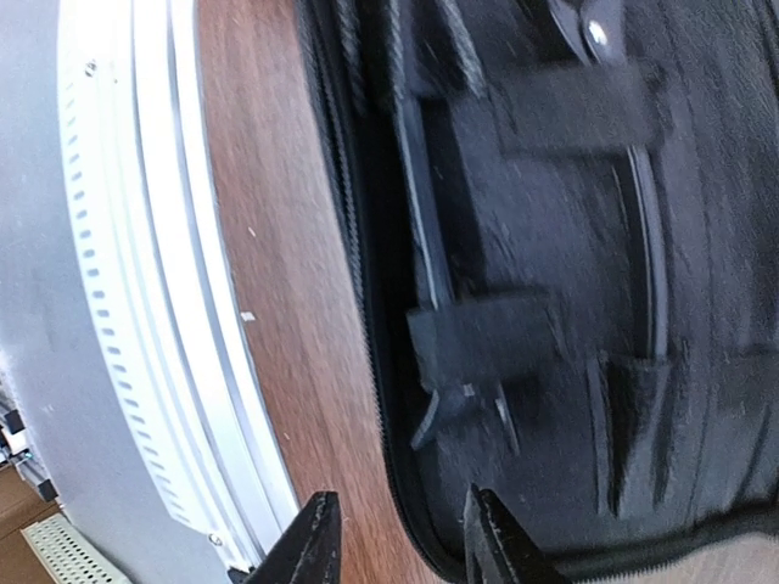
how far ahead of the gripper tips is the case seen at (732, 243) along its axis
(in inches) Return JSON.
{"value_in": 0.5}

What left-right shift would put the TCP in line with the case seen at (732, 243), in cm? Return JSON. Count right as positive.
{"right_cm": 8.1}

